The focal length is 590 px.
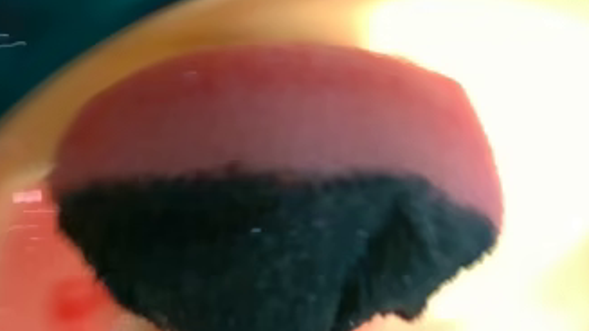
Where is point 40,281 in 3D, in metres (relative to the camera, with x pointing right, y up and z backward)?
(-0.049, -0.023, -0.111)

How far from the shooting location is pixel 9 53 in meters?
0.096

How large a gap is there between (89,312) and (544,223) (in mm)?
97

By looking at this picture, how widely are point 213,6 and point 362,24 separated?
0.088 ft

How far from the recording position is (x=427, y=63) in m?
0.110

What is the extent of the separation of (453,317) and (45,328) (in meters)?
0.087

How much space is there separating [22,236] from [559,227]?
11.0 cm

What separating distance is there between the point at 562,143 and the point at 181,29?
0.261 ft

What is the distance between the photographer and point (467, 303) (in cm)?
13.4

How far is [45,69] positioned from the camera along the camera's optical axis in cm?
9.8

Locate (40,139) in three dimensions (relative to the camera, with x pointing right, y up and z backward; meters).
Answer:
(-0.045, 0.005, -0.100)

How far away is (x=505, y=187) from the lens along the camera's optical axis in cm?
12.3

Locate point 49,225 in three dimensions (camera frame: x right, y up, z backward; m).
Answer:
(-0.046, -0.011, -0.106)

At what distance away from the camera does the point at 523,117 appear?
0.387ft

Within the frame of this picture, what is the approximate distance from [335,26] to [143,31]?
34 millimetres

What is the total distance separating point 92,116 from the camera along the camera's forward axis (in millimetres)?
97

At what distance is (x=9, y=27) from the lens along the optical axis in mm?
94

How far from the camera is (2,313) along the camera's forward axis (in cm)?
11.3
